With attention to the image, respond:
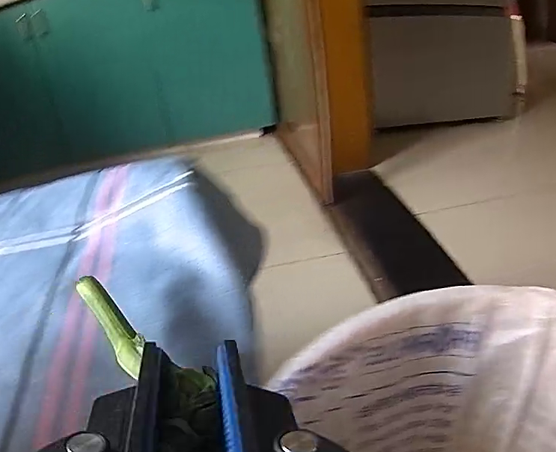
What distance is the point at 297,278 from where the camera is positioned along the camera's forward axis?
3.609 ft

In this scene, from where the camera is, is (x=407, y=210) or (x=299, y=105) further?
(x=299, y=105)

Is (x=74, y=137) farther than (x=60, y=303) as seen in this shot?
Yes

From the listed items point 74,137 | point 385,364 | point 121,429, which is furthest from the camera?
point 74,137

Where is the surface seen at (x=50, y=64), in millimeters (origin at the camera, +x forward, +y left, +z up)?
(1514, 836, 625)

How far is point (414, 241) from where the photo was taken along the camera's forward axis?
1.165m

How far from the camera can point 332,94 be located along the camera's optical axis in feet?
4.334

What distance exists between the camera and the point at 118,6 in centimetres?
147.8

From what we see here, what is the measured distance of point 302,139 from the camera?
1507 mm

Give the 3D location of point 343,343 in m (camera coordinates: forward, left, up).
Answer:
(0.255, -0.038, -0.066)

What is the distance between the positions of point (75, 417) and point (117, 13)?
1.632 metres

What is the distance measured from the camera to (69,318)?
10.55 inches

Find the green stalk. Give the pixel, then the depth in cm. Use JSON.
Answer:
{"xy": [117, 322], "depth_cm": 14.0}

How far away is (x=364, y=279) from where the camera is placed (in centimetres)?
106.8

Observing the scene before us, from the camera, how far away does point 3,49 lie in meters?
1.430

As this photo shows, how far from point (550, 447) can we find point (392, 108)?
5.265 feet

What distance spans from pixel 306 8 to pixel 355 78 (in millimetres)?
289

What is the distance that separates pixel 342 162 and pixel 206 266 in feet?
3.968
